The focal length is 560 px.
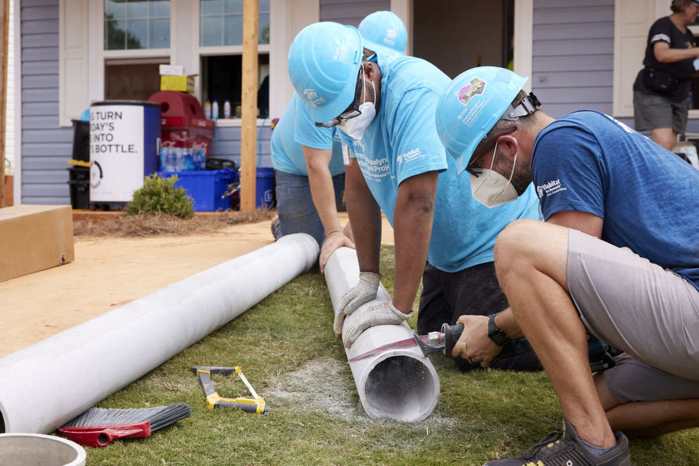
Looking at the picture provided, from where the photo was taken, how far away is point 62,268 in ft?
11.4

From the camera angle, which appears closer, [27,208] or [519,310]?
[519,310]

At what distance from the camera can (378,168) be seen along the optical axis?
2.09 meters

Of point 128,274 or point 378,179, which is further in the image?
point 128,274

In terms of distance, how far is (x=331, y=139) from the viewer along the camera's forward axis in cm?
333

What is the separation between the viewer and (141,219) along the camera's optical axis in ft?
17.6

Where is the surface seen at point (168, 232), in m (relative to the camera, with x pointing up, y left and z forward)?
(0.00, 1.66, 5.14)

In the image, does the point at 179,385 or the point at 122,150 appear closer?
the point at 179,385

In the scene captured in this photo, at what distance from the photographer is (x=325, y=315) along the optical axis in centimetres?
277

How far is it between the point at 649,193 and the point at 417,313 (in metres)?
1.68

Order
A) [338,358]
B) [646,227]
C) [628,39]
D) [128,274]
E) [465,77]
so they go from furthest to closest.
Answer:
[628,39], [128,274], [338,358], [465,77], [646,227]

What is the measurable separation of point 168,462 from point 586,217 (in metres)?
1.15

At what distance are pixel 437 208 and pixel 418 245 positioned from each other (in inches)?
13.8

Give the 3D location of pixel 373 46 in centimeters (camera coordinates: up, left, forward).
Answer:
(121, -16, 364)

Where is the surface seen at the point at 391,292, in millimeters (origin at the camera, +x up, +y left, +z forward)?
(-328, -229, 3080)

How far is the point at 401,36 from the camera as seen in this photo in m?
4.10

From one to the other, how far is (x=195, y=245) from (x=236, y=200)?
9.40ft

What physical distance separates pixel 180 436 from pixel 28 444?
42 cm

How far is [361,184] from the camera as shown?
234 cm

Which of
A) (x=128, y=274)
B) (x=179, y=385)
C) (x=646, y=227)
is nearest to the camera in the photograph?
(x=646, y=227)

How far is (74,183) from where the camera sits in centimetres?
713

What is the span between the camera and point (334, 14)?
7.05 m

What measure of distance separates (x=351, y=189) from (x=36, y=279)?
197cm
